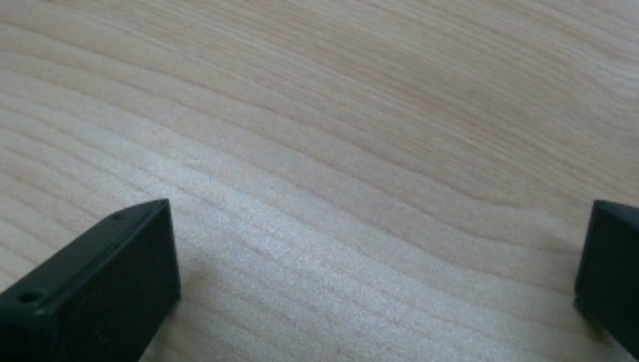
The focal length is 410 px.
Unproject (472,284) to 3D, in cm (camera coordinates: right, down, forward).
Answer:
(3.6, 2.5, 9.6)

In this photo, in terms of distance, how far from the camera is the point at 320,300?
96 mm

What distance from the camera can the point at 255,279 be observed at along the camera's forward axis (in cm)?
9.8

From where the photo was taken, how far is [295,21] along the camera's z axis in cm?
13.3

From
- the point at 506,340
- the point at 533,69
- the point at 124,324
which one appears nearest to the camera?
the point at 124,324

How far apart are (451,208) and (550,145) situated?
0.114 ft

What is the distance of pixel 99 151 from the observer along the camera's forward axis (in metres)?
0.115

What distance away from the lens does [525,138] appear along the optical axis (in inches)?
4.39

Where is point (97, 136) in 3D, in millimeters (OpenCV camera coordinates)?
(-61, -12, 117)

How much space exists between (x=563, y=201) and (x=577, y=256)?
15 mm

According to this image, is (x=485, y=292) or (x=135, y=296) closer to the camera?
(x=135, y=296)

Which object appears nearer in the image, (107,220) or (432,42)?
(107,220)

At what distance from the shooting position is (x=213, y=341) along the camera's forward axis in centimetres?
9.3

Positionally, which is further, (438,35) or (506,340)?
(438,35)

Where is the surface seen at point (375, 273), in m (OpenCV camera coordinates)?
(0.014, 0.022, 0.098)

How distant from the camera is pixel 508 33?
0.128 m

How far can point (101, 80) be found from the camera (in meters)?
0.125

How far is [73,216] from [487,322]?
10.4 centimetres

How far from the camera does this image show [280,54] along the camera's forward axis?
0.128m

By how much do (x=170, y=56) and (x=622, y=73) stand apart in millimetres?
137

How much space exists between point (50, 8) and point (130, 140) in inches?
2.46

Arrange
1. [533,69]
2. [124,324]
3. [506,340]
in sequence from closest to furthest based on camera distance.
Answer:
[124,324] → [506,340] → [533,69]
